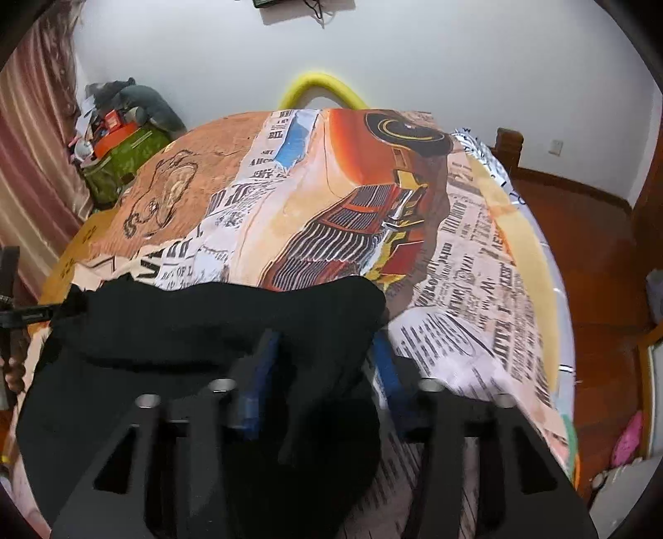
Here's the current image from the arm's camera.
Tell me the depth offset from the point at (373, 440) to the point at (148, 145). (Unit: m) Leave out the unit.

1.013

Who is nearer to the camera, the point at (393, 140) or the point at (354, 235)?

point at (354, 235)

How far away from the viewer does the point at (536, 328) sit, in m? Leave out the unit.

0.120

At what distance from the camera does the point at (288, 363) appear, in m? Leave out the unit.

0.116

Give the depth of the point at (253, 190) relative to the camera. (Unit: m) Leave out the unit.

0.271

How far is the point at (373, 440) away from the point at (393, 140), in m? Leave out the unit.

0.375

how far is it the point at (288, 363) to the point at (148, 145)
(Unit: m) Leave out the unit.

1.635

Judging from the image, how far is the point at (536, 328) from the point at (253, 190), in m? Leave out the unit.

0.293

